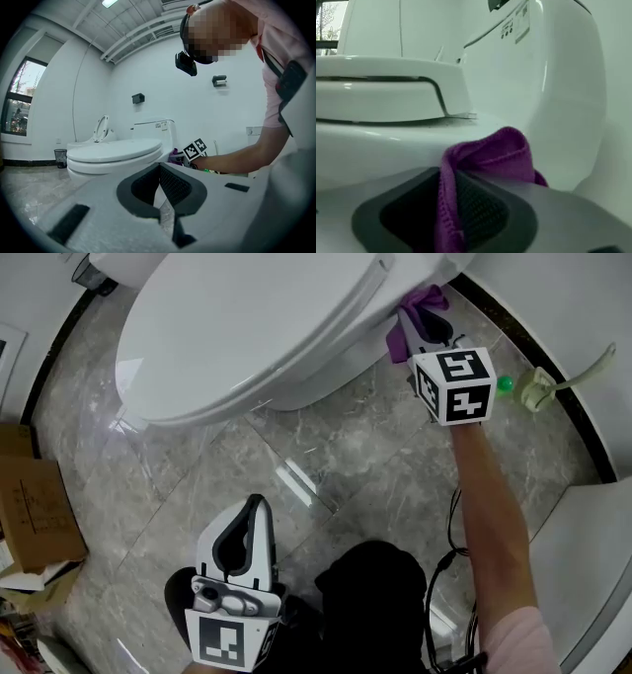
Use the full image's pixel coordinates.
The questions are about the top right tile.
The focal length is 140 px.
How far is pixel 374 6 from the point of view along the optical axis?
1.084 meters

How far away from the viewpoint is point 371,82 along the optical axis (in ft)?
0.325

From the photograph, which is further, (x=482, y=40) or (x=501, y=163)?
(x=482, y=40)

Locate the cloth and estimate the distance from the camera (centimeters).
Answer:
(484, 153), 11.6 centimeters

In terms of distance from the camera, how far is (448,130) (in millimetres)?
139

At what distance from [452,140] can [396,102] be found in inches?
2.44

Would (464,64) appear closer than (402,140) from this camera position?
No

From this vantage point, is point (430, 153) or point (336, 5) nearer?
point (430, 153)

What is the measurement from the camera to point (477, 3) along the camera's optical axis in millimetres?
1025

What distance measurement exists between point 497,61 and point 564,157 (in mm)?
212

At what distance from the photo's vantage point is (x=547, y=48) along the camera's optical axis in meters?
0.152

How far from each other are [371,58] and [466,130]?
0.118m

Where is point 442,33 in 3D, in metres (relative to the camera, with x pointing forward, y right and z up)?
(1.518, -0.377, 1.176)

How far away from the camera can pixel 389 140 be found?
0.102m

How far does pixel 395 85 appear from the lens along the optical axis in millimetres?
112

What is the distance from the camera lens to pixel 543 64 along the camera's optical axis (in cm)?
15.2

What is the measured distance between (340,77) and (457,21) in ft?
6.545

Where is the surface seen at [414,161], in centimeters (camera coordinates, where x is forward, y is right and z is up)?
(11.0, -4.8, -3.0)
